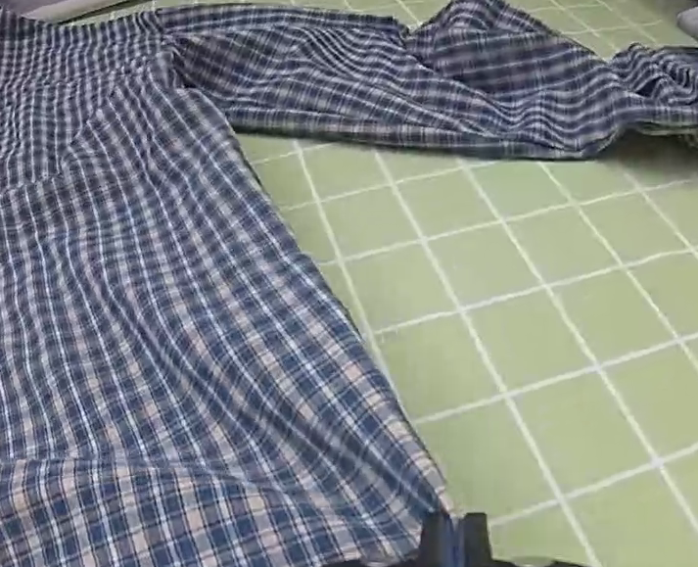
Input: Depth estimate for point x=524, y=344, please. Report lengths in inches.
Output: Close to 10.7 in.
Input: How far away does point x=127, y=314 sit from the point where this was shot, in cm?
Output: Close to 30.4 cm.
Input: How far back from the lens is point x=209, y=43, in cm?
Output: Roughly 42.0 cm.
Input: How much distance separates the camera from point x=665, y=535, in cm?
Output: About 20.6 cm from the camera.
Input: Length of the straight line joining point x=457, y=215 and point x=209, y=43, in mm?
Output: Around 197 mm, point to point.
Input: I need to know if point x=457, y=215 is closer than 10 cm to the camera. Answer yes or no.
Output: no
